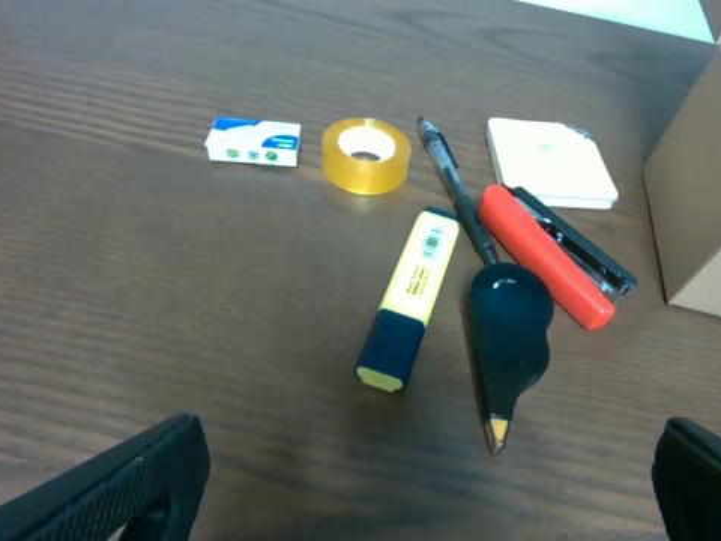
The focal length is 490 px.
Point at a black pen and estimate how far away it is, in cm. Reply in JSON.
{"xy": [434, 143], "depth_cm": 33.3}
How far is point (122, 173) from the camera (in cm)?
27.8
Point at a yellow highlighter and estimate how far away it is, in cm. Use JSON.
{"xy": [385, 362], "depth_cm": 21.7}
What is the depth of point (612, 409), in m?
0.241
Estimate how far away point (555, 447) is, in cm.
22.3
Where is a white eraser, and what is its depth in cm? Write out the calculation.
Pixel: (245, 140)
Edges: (208, 138), (298, 145)
Apparent size = sqrt((298 - 208)**2 + (145 - 138)**2) = 90 px
Physical size ~ 5.3 cm
Depth = focal length * physical size / apparent size = 490 * 5.3 / 90 = 28.9 cm
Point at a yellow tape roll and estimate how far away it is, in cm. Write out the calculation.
Pixel: (365, 145)
Edges: (323, 157), (409, 157)
Apparent size = 409 - 323 = 86 px
Physical size ~ 5.3 cm
Depth = focal length * physical size / apparent size = 490 * 5.3 / 86 = 30.2 cm
